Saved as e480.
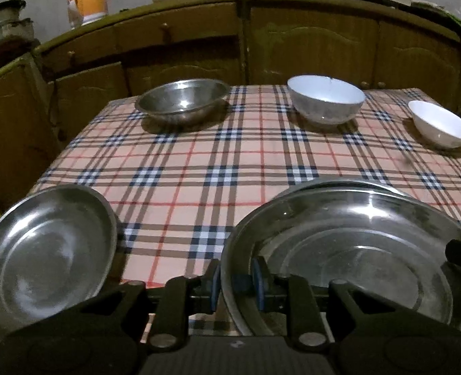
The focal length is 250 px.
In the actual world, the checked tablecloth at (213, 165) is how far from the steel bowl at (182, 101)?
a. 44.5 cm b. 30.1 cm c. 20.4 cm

c

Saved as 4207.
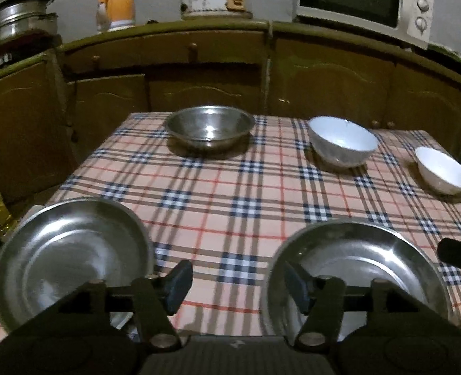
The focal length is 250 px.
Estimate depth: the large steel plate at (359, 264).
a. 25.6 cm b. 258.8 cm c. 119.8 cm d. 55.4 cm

a

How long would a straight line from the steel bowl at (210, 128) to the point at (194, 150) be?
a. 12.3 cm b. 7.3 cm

b

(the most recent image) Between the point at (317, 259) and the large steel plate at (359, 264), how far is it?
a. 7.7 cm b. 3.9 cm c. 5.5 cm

c

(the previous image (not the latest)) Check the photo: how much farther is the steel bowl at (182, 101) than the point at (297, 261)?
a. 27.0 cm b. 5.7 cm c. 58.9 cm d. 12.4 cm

a

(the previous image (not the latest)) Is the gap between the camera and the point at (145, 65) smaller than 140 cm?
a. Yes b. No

a

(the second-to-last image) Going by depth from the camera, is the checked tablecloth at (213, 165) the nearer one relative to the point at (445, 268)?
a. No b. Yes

a

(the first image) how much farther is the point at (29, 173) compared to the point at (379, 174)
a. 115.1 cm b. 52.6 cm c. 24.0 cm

b

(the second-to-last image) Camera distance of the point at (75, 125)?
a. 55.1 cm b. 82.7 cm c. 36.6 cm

b

